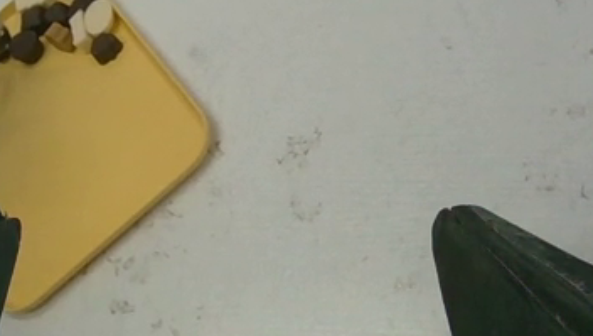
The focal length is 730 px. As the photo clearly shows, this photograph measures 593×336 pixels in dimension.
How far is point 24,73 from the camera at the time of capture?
668 mm

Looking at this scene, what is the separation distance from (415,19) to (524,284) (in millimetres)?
456

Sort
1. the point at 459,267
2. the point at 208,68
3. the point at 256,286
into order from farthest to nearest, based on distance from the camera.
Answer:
the point at 208,68 → the point at 256,286 → the point at 459,267

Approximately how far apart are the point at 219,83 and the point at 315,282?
0.616ft

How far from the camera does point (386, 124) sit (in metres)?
0.52

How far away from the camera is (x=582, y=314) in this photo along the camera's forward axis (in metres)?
0.09

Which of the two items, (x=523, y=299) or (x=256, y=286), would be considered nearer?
(x=523, y=299)

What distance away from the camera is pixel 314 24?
0.57m

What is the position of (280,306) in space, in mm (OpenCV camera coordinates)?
(-12, 90, 486)

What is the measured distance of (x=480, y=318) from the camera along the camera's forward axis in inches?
5.11

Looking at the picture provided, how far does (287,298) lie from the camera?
488 mm

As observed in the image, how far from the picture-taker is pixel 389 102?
52.2cm

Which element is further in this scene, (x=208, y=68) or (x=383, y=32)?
(x=208, y=68)

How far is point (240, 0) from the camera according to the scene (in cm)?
61.4

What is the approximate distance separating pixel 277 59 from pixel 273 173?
98mm

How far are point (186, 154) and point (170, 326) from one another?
0.13 meters

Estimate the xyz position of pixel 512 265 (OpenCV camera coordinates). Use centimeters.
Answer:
(3.3, 1.5, 11.6)

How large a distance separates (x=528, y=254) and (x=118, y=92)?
0.54 metres

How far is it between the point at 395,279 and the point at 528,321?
0.36 m

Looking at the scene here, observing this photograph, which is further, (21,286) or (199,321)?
(21,286)

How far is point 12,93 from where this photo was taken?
66.1 cm

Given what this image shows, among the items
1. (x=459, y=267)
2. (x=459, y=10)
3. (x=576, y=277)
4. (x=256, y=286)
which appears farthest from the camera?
(x=459, y=10)

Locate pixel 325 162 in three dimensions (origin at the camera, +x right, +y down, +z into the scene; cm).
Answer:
(1.9, -0.4, 52.0)
